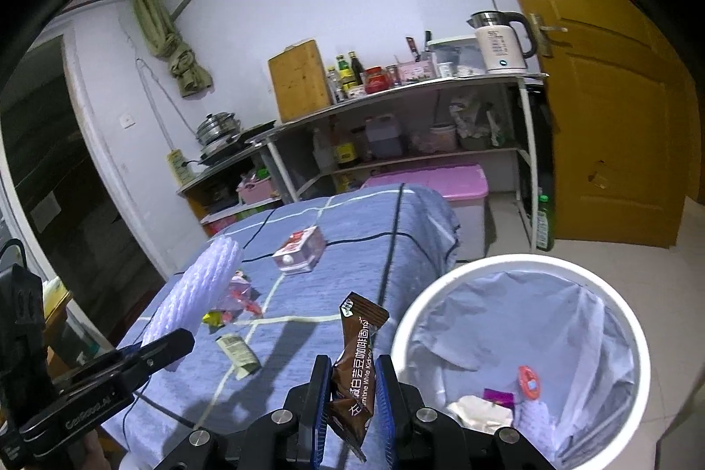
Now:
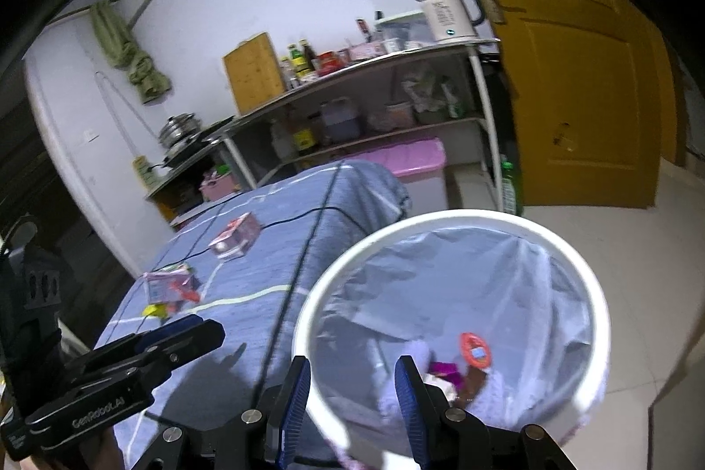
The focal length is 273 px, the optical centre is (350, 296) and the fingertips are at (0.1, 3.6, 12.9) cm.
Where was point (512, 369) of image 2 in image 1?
[557, 400]
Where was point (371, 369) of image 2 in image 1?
[434, 395]
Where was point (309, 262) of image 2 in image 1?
[391, 289]
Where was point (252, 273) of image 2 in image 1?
[328, 292]
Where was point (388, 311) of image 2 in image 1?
[456, 341]
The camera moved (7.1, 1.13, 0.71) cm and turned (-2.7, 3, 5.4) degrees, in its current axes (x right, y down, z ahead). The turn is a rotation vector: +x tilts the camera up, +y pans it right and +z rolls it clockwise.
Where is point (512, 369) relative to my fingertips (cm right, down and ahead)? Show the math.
Match in image 1: (557, 400)
Lens distortion: too large to triangulate
Estimated depth ~ 25.4 cm
Right of the camera ~ 17.9 cm
Down from the camera ~ 7.9 cm
Offset = (right, down, depth) - fingertips = (17.9, 7.9, 25.4) - (0.1, 3.6, 12.9) = (17.8, 4.3, 12.5) cm
Between the fingers? no
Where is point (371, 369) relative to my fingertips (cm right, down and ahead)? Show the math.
Match in image 1: (434, 395)
Lens distortion: too large to triangulate
Estimated depth ~ 27.7 cm
Right of the camera = (x - centre x) * depth / focal length = (371 - 350) * 27.7 / 273 = 2.1 cm
Down from the camera = (y - centre y) * depth / focal length = (369 - 296) * 27.7 / 273 = 7.4 cm
Offset = (right, down, depth) - fingertips = (2.1, 7.4, 27.7) - (0.1, 3.6, 12.9) = (2.0, 3.8, 14.8) cm
Between the fingers? no
